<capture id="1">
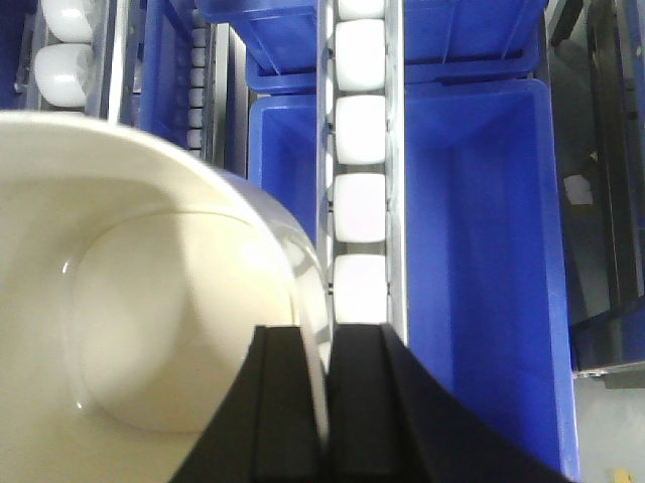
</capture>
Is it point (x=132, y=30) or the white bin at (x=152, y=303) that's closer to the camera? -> the white bin at (x=152, y=303)
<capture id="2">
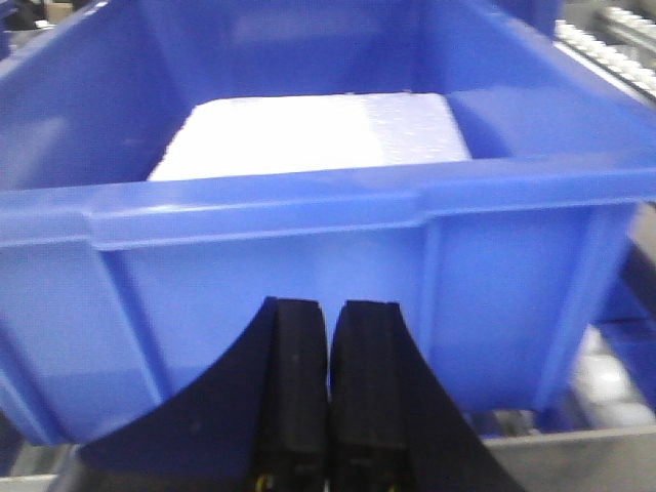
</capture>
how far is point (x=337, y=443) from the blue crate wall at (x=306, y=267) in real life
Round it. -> 14 centimeters
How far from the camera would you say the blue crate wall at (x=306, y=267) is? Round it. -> 21 centimeters
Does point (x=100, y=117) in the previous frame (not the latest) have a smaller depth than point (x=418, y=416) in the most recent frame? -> no
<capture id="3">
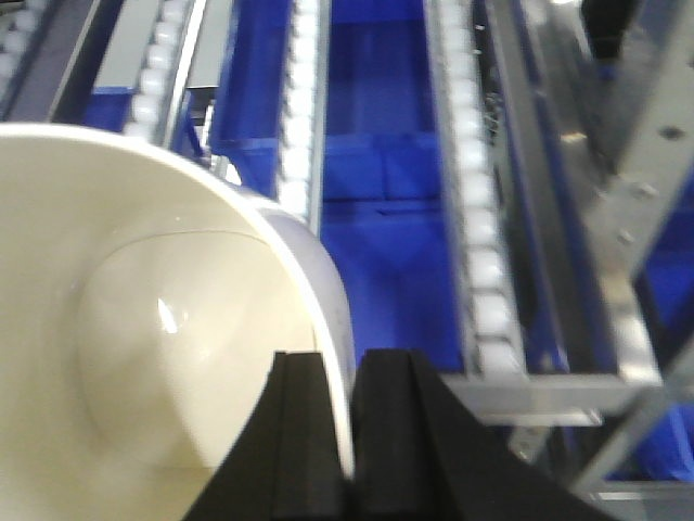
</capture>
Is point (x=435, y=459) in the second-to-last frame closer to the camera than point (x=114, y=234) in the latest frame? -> yes
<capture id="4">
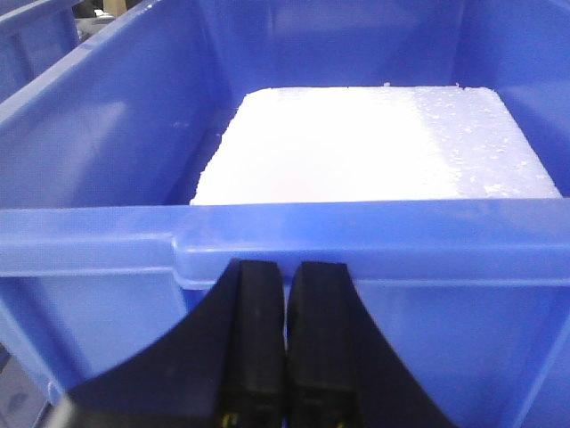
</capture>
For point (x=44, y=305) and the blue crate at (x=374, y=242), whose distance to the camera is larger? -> point (x=44, y=305)
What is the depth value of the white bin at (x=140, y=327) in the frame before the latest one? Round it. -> 18 centimeters
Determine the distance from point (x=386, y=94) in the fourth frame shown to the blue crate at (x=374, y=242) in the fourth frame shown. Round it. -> 34 centimeters
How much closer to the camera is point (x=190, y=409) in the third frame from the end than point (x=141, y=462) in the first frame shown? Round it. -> 9 centimeters
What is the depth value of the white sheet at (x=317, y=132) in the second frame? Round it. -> 43 centimeters
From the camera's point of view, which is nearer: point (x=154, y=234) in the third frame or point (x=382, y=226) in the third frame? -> point (x=154, y=234) in the third frame
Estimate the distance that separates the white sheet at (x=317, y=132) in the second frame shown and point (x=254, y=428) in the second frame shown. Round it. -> 38 centimeters
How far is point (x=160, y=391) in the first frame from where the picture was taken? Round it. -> 18 centimeters
